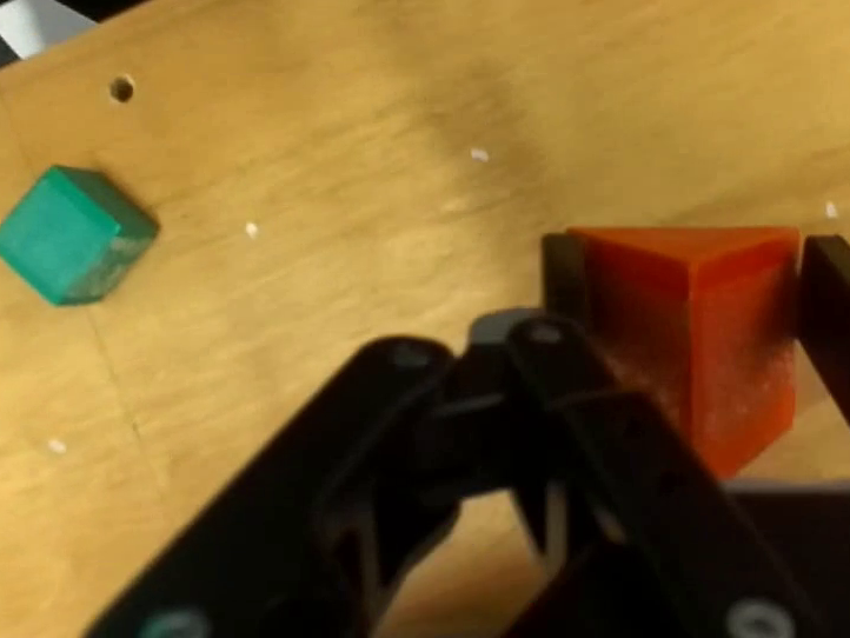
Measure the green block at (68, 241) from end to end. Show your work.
Physical span ≈ 3.9 cm
Edges: (31, 284), (115, 189)
Span in pixels = sqrt((115 - 31)^2 + (284 - 189)^2) = 127 px
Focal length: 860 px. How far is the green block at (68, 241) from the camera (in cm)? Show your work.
Depth = focal length * physical span / span in pixels = 860 * 3.9 / 127 = 26.4 cm
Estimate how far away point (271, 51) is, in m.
0.30
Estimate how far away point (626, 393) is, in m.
0.10
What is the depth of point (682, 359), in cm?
15.1
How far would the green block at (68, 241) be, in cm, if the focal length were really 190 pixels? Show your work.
Depth = focal length * physical span / span in pixels = 190 * 3.9 / 127 = 5.8 cm
